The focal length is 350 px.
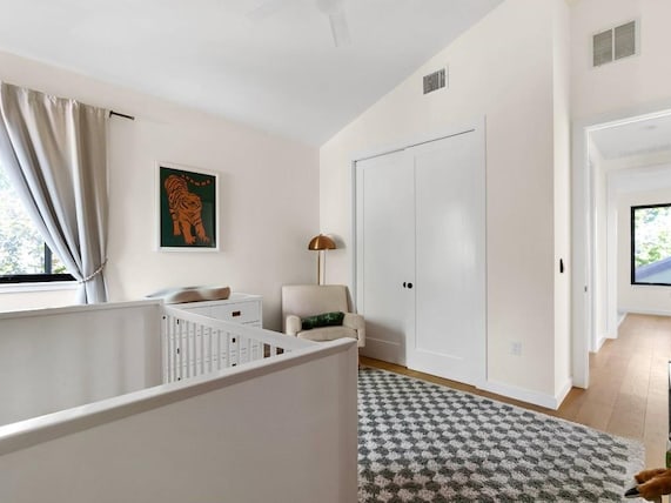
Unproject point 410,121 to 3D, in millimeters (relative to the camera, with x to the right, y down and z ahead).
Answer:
(739, -1292, 3550)

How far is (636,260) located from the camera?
6884 mm

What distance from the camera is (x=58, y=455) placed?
0.66 m

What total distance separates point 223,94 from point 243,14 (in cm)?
87

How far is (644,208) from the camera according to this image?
6.73m

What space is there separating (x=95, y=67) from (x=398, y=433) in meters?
3.31

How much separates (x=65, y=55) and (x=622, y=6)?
4.23 m

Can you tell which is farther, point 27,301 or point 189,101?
point 189,101

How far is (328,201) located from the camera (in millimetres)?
4316

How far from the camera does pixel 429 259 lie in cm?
344

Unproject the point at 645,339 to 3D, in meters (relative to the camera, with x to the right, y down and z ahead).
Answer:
(4.05, 1.14, 4.82)

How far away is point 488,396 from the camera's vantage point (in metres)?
2.89

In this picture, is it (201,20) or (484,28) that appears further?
(484,28)

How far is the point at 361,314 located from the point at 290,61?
8.60 ft

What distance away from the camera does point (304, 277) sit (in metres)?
4.21

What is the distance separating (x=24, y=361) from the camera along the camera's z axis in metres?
1.66

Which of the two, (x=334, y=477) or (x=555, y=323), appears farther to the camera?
(x=555, y=323)

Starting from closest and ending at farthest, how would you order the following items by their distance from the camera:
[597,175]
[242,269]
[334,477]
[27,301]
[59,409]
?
[334,477], [59,409], [27,301], [242,269], [597,175]

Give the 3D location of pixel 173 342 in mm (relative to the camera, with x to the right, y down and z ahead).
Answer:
(-989, 553, 2105)

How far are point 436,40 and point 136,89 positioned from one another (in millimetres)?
2601

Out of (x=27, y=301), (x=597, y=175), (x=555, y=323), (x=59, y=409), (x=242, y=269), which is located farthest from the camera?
(x=597, y=175)

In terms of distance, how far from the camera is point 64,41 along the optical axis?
223 centimetres

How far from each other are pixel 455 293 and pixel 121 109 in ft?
10.6
